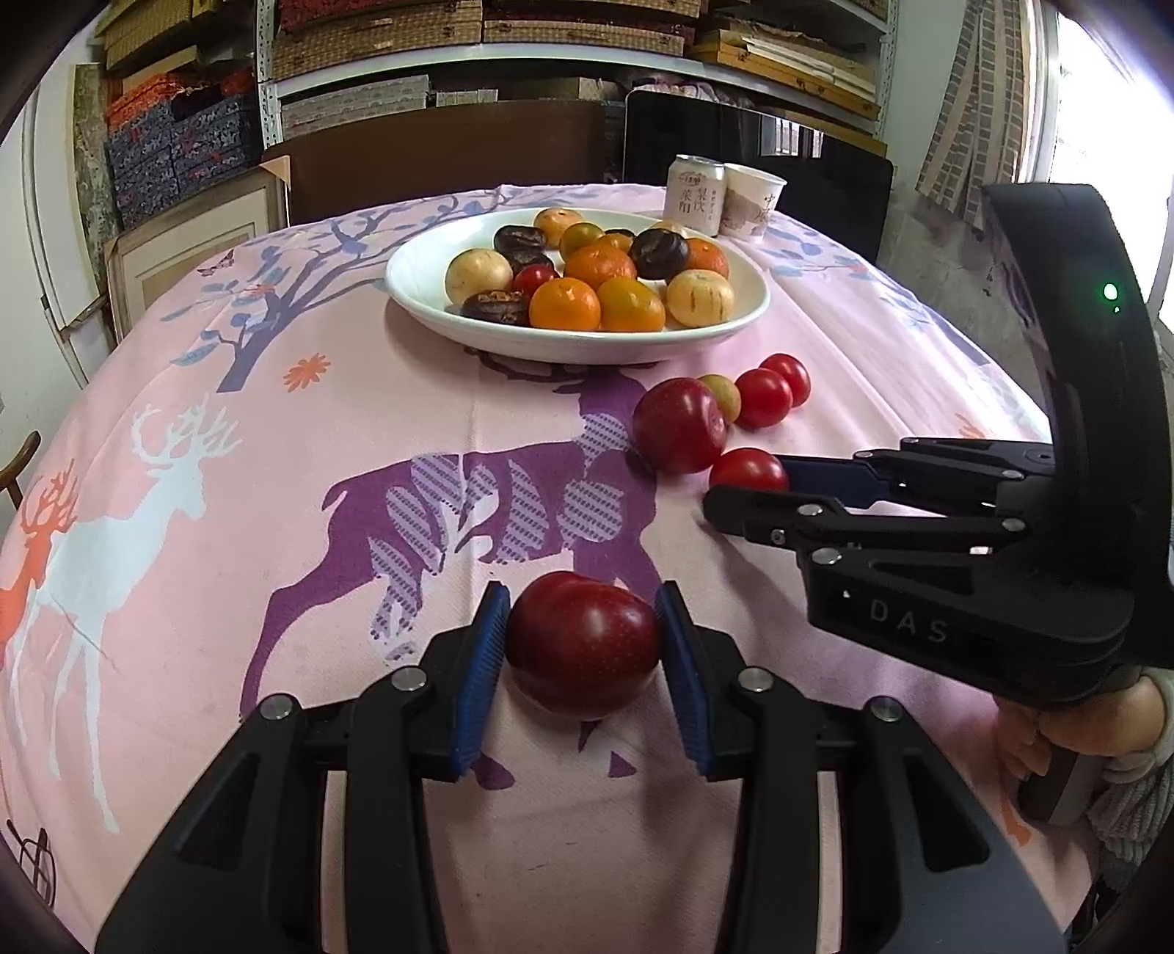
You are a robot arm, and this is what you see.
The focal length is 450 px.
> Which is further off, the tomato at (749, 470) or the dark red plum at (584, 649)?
The tomato.
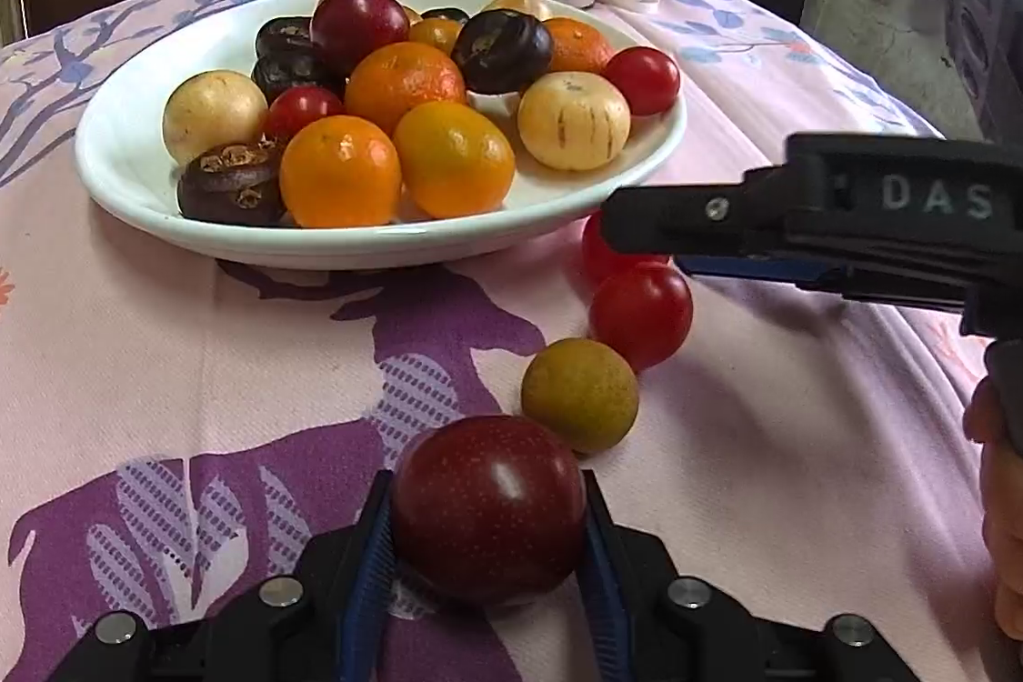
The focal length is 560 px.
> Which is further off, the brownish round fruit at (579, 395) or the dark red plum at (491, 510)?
The brownish round fruit.
